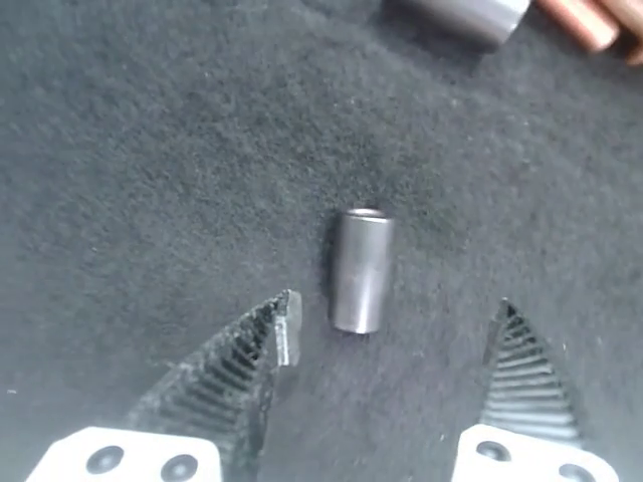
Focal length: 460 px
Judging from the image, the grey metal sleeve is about 4.2 cm long.
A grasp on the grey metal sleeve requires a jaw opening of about 1.9 cm.
